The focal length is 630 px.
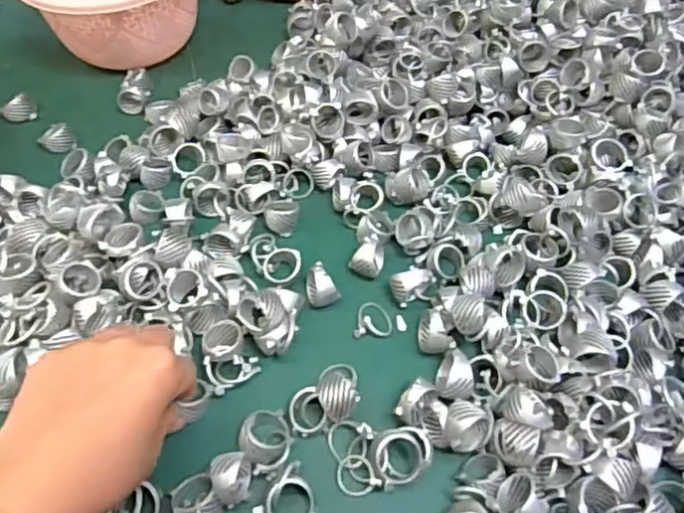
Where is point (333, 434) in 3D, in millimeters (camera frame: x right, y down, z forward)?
(-4, 92, 348)

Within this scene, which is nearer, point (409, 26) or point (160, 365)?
point (160, 365)

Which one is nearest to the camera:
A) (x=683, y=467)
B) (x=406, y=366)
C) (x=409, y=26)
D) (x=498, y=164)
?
(x=683, y=467)

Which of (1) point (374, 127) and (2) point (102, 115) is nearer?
(1) point (374, 127)

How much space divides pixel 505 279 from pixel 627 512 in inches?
5.55

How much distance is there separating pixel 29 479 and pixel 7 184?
258mm

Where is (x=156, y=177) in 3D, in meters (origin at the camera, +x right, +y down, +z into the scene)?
(-0.132, -0.059, 0.452)

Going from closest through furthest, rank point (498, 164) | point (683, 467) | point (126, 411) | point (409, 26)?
point (126, 411), point (683, 467), point (498, 164), point (409, 26)

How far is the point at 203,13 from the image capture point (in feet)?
1.889

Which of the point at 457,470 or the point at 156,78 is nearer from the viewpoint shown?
the point at 457,470

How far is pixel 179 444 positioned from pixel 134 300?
8.3 cm

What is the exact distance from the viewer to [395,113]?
1.510 ft

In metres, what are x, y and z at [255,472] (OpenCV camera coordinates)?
(-0.043, 0.106, 0.335)

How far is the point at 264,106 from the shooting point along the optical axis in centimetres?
45.9

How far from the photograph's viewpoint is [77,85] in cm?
52.2

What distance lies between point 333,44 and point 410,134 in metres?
0.090

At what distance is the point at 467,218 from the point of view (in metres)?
0.430

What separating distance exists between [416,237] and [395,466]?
5.44 inches

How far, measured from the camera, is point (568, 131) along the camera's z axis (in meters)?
0.424

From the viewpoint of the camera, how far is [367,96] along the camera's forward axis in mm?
449

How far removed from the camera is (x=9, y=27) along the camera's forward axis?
57.7 centimetres

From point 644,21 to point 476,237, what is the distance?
22.2cm

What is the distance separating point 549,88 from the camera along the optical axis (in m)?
0.443
